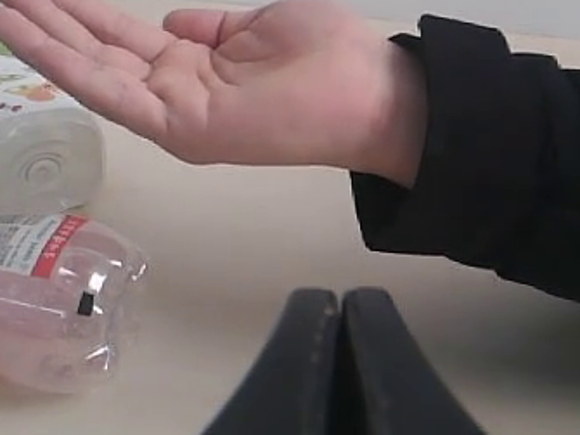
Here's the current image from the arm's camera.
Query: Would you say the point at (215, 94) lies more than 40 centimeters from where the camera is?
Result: no
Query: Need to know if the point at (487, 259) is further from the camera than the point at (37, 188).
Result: no
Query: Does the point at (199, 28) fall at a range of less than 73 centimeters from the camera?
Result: yes
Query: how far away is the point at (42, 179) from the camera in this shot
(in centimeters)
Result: 39.8 centimeters
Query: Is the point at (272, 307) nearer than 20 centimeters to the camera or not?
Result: no
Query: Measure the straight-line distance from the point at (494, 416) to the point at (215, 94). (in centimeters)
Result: 17.4 centimeters
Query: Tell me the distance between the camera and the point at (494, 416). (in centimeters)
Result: 35.1 centimeters
